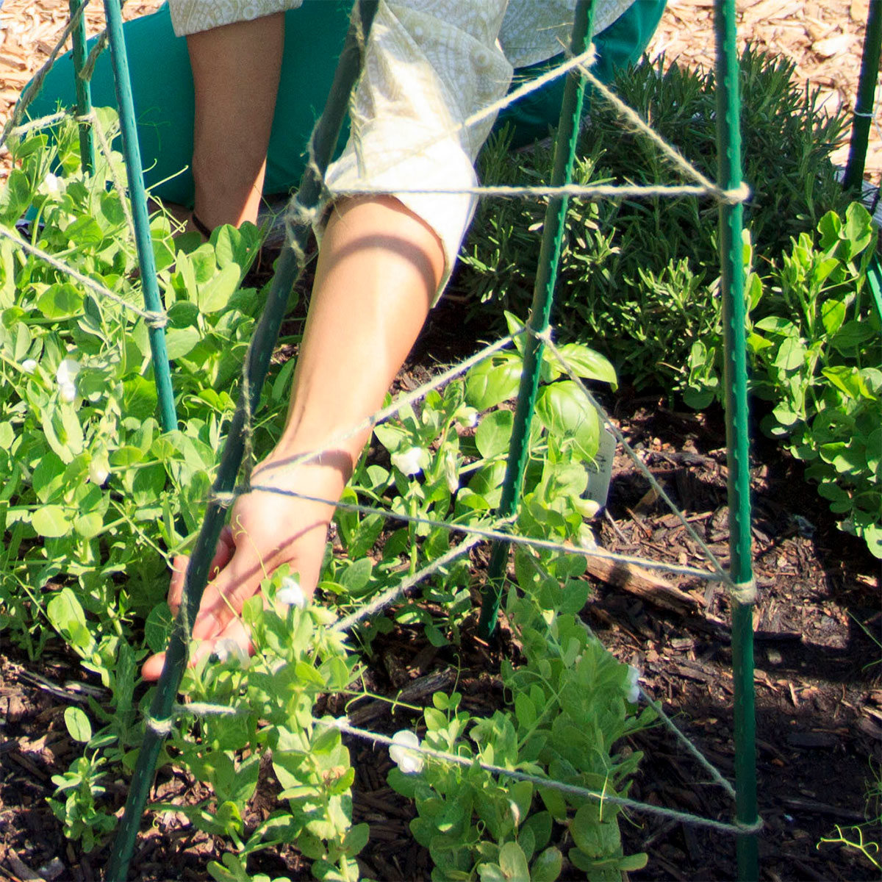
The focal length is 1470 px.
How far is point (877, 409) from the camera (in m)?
1.056
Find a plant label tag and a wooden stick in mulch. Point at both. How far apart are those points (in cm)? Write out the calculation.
Plant label tag: pixel (601, 468), depth ~ 103.6 cm
Wooden stick in mulch: pixel (642, 583), depth ~ 104.2 cm
Offset in the image plane ~ 8.7 cm
Depth offset = 104.2 - 103.6 = 0.6 cm
Total distance = sqrt(offset in the image plane**2 + depth offset**2) = sqrt(8.7**2 + 0.6**2) = 8.7 cm
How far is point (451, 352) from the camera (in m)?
1.249
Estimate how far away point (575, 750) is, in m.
0.845
